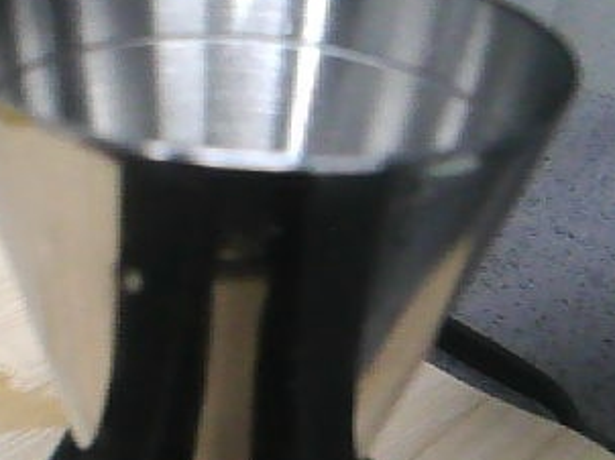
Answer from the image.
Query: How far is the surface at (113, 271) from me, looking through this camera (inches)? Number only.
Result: 2.5
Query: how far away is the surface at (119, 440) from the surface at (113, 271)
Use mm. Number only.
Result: 18
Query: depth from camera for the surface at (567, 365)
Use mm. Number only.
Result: 320
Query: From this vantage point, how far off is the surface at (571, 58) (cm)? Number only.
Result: 8.8
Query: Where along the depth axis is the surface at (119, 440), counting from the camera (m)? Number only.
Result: 0.075
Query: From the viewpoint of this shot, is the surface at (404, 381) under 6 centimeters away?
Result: No
